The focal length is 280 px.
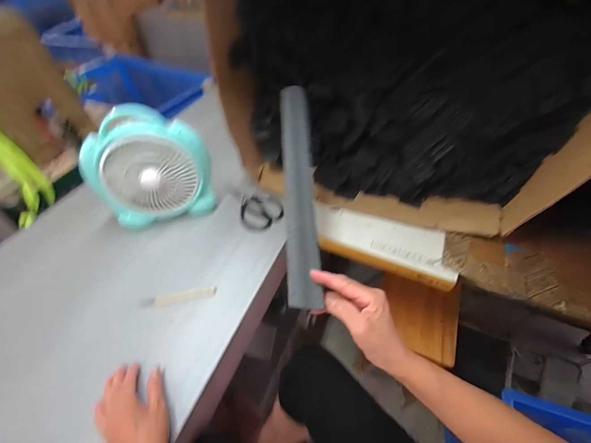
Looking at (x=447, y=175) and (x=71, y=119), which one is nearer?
(x=447, y=175)

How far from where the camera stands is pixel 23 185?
714 mm

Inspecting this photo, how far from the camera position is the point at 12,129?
2.440ft

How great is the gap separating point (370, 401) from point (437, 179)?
18.78 inches

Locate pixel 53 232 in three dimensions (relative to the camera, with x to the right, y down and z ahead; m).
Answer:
(-0.549, 0.024, 0.631)

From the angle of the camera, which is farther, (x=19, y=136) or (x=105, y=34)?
(x=105, y=34)

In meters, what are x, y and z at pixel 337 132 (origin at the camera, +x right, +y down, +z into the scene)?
(0.101, -0.213, 0.666)

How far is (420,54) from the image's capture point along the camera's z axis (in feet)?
1.634

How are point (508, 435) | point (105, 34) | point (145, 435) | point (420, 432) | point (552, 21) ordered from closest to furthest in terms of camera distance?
point (508, 435)
point (145, 435)
point (552, 21)
point (420, 432)
point (105, 34)

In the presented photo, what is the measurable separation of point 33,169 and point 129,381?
0.662 m

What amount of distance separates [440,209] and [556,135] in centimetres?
23.2

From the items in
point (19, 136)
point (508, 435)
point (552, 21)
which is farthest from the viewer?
point (19, 136)

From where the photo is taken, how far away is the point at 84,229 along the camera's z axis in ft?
2.102

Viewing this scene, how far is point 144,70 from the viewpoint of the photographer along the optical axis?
2013 millimetres

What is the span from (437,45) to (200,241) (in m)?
0.603

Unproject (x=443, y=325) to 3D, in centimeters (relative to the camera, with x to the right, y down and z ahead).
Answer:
(41.7, 29.3, 78.8)

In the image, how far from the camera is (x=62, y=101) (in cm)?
77.3

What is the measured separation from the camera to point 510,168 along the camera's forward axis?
55.6 centimetres

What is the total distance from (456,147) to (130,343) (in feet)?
2.294

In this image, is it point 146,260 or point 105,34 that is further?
point 105,34

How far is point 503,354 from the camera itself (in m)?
0.979

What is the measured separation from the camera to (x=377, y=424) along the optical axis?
0.530 m

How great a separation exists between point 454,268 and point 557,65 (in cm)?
37.1
